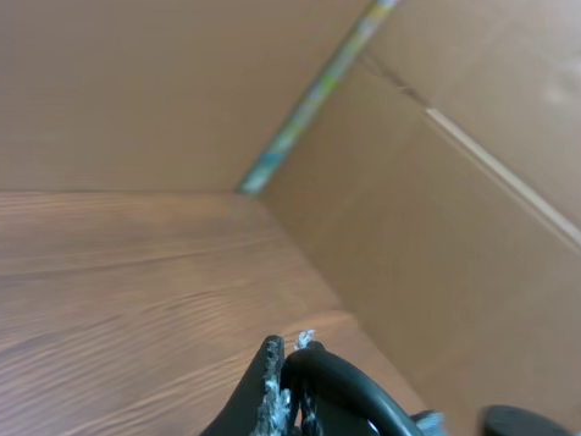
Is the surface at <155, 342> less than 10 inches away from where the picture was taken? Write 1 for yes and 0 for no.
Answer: 0
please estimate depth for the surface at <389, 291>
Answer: Roughly 33.8 inches from the viewpoint.
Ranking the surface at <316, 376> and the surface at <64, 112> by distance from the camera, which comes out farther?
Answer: The surface at <64, 112> is the farther one.
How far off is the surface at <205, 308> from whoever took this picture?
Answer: Approximately 26.3 inches.
